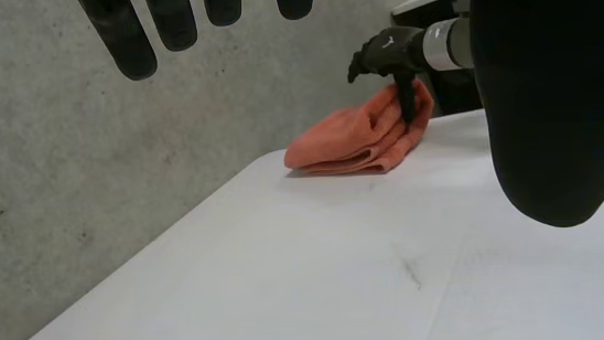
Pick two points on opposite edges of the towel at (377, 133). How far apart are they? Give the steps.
True span ≈ 23.5 cm
Edge pixels: (303, 170), (432, 107)
Span in the image = √((432 − 303)² + (170 − 107)²) = 144 px
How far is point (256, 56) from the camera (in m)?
1.043
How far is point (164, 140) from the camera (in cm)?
81.0
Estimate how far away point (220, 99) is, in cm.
93.6
